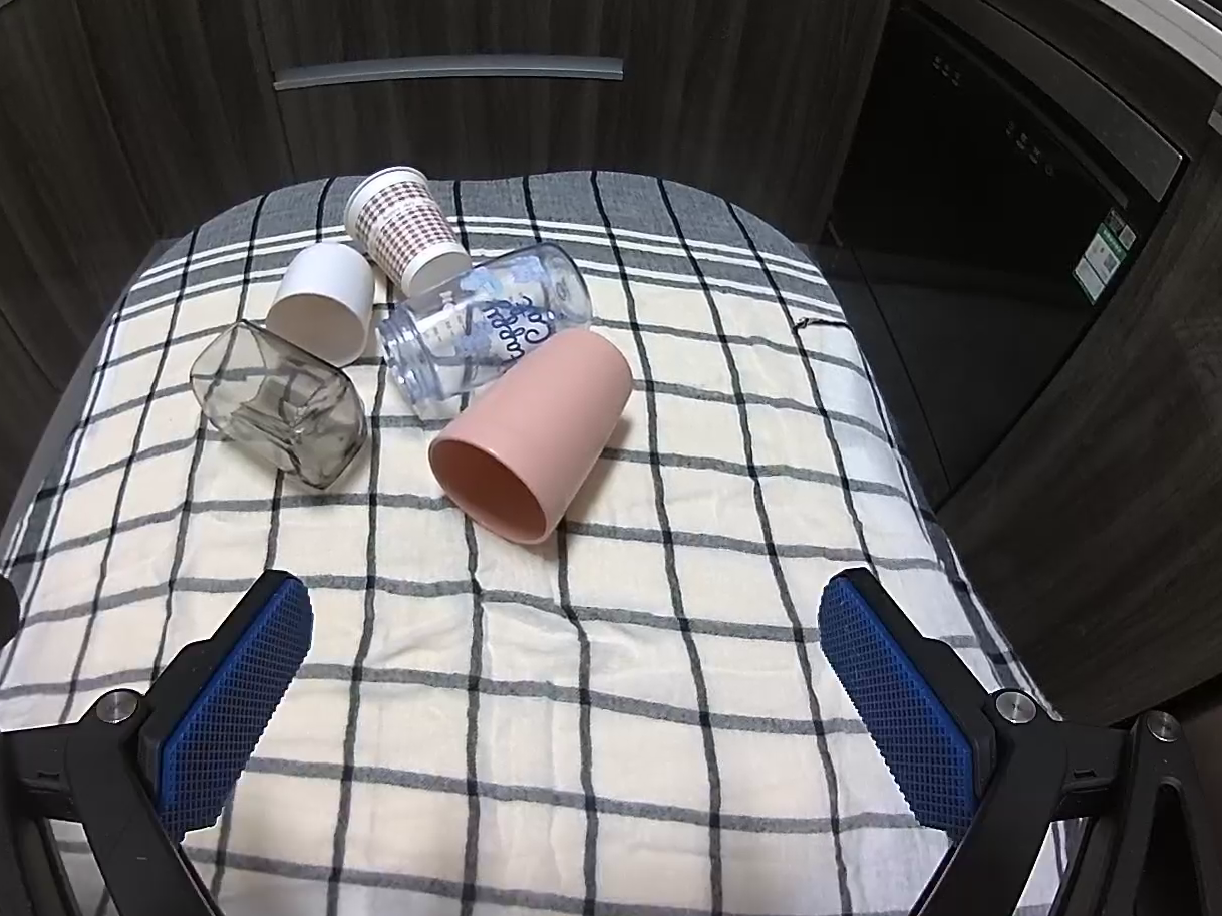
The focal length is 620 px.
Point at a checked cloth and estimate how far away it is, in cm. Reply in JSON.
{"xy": [580, 771], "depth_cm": 25.2}
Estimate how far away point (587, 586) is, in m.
0.315
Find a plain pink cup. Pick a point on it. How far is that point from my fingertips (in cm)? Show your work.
Where the fingertips would meet: pixel (570, 569), depth ≈ 12.9 cm
Plain pink cup: pixel (518, 453), depth ≈ 28.2 cm
Ahead = object depth - fingertip depth = 28.2 - 12.9 = 15.3 cm
Right of the fingertips ≈ -2.3 cm
Down from the fingertips ≈ -1.1 cm
Distance = sqrt(ahead^2 + right^2 + down^2) = sqrt(15.3^2 + (-2.3)^2 + (-1.1)^2) = 15.5 cm
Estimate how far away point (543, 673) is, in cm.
28.2
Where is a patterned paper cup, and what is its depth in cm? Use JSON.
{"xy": [395, 218], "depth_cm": 41.4}
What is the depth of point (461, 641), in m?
0.290
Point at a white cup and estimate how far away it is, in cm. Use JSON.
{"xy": [329, 286], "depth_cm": 36.1}
